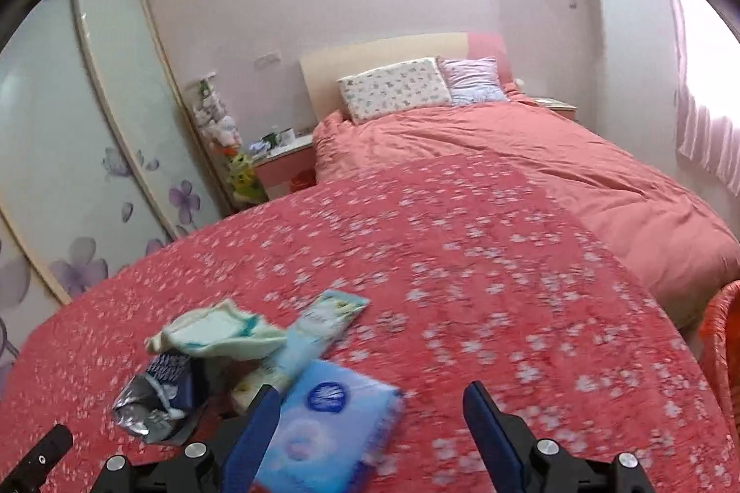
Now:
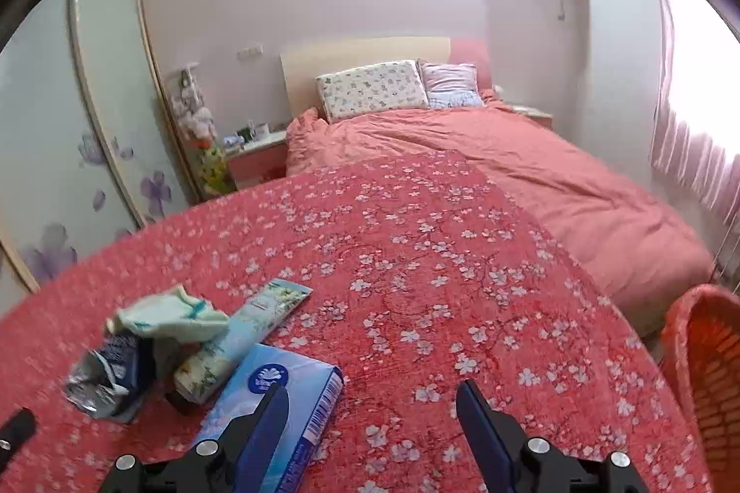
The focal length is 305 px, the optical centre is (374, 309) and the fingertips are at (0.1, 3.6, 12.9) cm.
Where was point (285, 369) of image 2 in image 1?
[343, 388]
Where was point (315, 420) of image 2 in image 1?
[372, 442]
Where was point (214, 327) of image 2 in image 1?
[271, 343]
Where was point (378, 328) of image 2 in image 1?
[439, 338]
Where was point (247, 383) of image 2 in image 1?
[304, 401]
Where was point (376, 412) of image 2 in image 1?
[443, 424]
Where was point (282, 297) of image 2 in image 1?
[337, 309]
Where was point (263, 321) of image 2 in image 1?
[322, 335]
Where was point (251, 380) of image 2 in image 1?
[308, 398]
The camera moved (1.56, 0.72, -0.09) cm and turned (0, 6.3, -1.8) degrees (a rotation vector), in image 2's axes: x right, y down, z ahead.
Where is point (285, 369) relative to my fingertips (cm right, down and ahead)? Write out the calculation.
Same point in image 1: (343, 388)
Lens distortion: too large to triangulate
Estimated depth ≈ 13.8 cm
Right of the camera ≈ -4.2 cm
Down from the camera ≈ 2.8 cm
Offset = (right, down, depth) - fingertips = (-4.2, 2.8, 13.8) - (0.1, 3.6, 12.9) = (-4.3, -0.8, 0.9) cm
Would closing now pinch that exact spot? maybe
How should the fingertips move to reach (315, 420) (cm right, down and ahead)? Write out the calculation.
Same point in image 1: (372, 442)
Lens distortion: too large to triangulate
Estimated depth ≈ 12.5 cm
Right of the camera ≈ -2.6 cm
Down from the camera ≈ 4.9 cm
Offset = (right, down, depth) - fingertips = (-2.6, 4.9, 12.5) - (0.1, 3.6, 12.9) = (-2.7, 1.3, -0.4) cm
Would closing now pinch that exact spot? maybe
